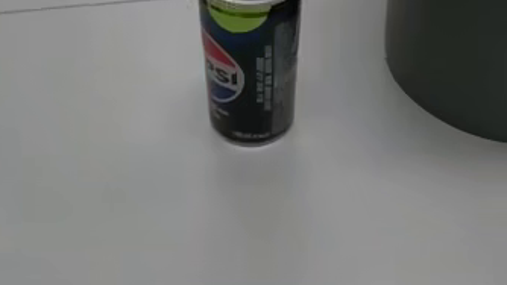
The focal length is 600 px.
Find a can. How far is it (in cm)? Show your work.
Location: (248, 47)
Edges: (202, 44), (298, 44)
Span in the image = 298 - 202 = 96 px
True span ≈ 5.0 cm
Distance from the camera = focal length × true span / span in the image = 600 × 5.0 / 96 = 31.2 cm
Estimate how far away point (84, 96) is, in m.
0.378
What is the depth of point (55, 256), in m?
0.310
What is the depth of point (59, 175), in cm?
34.2
